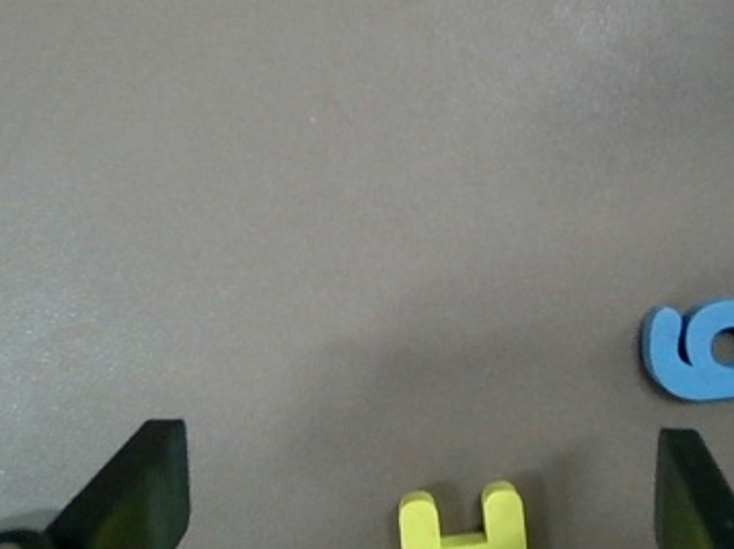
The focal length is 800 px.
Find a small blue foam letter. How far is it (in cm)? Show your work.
Position in the image: (679, 356)
Edges: (707, 304), (716, 400)
Size in the image = sqrt((716 - 707)**2 + (400 - 304)**2) = 96 px
Physical size ~ 2.3 cm
Depth = focal length * physical size / size in the image = 800 * 2.3 / 96 = 19.2 cm
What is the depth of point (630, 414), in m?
0.196
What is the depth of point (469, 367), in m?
0.195
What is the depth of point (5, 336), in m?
0.191
